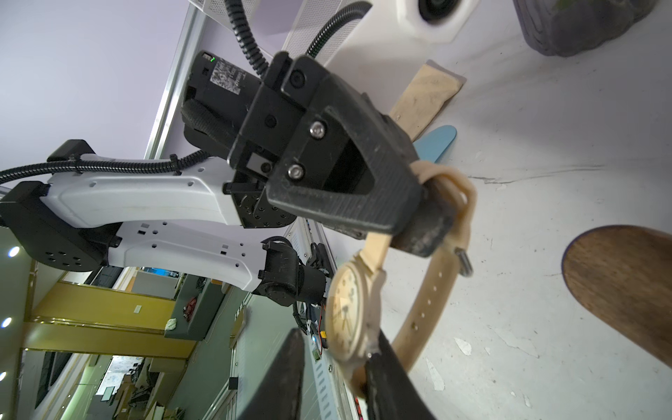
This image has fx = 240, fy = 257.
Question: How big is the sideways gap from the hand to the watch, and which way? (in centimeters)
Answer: right by 0.7 cm

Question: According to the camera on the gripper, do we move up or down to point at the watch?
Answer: up

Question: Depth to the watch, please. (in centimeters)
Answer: about 7.9 cm

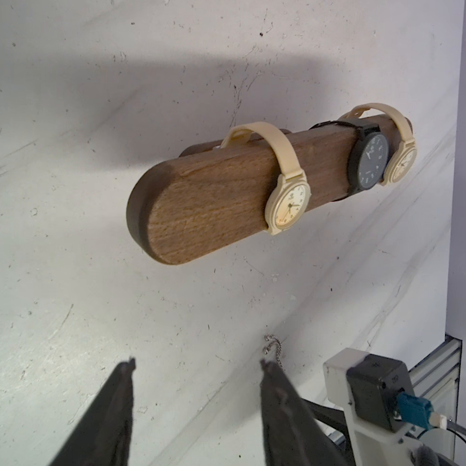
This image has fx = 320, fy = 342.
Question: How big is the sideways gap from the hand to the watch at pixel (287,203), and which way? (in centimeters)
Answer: right by 5.0 cm

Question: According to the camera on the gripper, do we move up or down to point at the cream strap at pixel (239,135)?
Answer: up

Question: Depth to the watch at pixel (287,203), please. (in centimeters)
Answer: about 18.8 cm

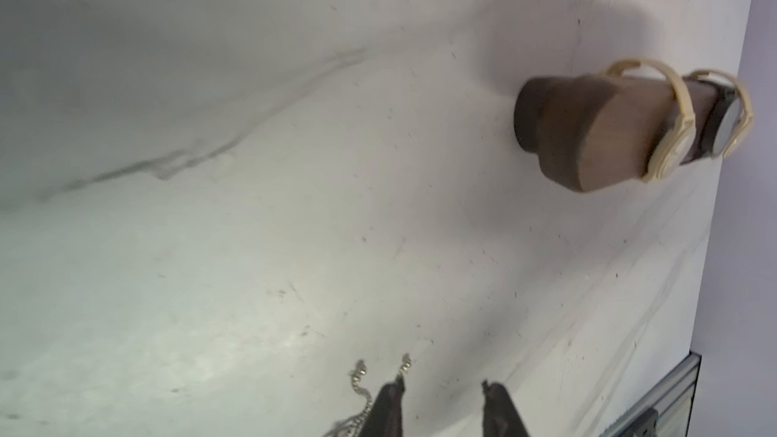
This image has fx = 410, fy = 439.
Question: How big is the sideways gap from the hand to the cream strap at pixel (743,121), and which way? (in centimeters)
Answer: right by 21.8 cm

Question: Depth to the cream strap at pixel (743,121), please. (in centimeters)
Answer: about 30.0 cm

